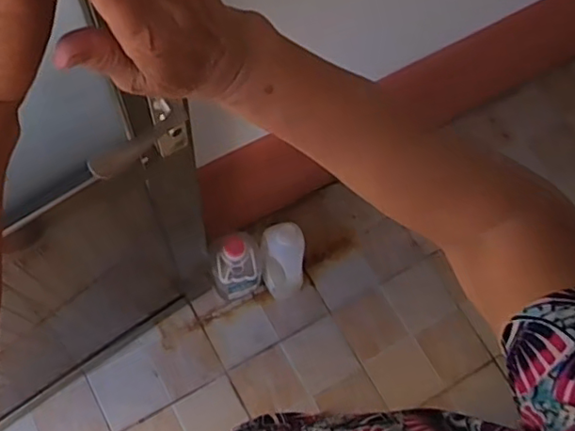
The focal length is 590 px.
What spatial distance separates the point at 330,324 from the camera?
150.1 cm

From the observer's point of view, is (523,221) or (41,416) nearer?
(523,221)

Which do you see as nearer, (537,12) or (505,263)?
(505,263)

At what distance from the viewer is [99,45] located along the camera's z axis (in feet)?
0.918

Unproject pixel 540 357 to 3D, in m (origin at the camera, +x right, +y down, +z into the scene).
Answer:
(0.131, 0.073, 0.312)

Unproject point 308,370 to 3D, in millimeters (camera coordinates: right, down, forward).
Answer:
(51, 386, 1468)

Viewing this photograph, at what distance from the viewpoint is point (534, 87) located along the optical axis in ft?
5.683

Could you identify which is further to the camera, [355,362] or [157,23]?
[355,362]

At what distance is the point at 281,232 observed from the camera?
1.293m

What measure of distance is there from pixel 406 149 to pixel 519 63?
4.886 ft

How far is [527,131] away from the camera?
1754 millimetres

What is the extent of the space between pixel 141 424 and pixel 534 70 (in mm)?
1437

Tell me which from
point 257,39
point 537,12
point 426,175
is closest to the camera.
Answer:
point 257,39

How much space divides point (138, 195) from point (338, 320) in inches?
24.13

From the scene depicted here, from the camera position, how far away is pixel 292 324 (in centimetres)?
149.5

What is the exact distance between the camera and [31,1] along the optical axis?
0.252 m

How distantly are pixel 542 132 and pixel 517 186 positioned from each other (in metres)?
1.516

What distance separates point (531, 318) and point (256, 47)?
0.216 m

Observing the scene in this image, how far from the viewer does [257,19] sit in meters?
0.352

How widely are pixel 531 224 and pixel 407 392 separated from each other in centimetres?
125.6

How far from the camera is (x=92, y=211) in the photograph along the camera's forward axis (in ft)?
4.803

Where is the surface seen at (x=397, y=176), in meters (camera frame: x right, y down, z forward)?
(0.074, -0.026, 0.398)

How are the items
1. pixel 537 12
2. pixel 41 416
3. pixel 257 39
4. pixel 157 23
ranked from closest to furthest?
pixel 157 23 < pixel 257 39 < pixel 41 416 < pixel 537 12
